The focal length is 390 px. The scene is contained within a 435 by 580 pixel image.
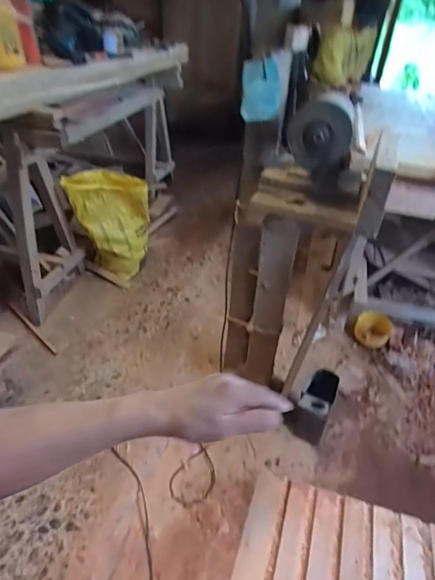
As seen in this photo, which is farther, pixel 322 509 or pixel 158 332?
pixel 158 332

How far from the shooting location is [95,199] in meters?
1.740

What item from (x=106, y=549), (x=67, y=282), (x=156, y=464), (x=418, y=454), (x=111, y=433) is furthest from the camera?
(x=67, y=282)

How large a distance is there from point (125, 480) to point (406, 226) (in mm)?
1916

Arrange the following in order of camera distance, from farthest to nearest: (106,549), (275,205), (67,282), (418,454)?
(67,282)
(418,454)
(106,549)
(275,205)

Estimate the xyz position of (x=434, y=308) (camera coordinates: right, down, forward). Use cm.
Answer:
(114.5, 9.6, 206.0)

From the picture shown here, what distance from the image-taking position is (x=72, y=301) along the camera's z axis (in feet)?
6.329

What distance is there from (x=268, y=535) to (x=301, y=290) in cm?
201.5

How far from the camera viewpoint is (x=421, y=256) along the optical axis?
6.671 ft

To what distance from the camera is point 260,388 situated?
17.85 inches

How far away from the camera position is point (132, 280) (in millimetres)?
2071

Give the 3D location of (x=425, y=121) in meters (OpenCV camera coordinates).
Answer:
(1.125, -0.911, 2.106)

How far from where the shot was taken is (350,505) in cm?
46.4

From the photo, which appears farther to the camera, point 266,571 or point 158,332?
point 158,332

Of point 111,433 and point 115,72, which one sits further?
point 115,72

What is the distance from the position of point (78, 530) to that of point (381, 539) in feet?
3.208

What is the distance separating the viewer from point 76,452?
0.377 meters

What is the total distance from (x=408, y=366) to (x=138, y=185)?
1490mm

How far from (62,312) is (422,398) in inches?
66.07

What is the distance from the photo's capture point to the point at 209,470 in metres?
1.457

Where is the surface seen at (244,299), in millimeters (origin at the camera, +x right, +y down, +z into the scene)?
(104, 37, 1482)

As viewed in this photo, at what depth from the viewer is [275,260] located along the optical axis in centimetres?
127.7

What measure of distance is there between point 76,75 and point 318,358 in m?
1.634
